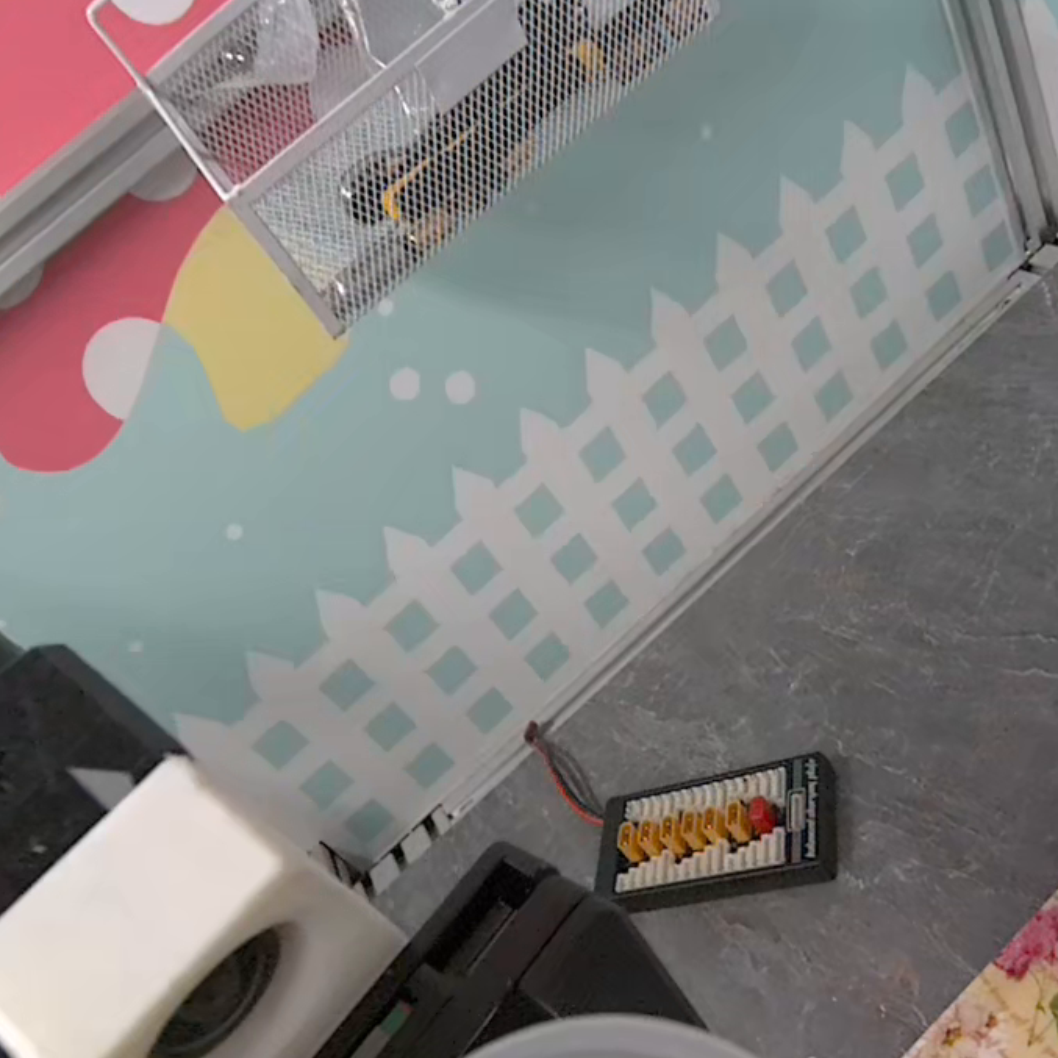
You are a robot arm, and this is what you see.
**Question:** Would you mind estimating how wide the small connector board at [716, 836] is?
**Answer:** 68 millimetres

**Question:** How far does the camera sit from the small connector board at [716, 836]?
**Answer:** 592 millimetres

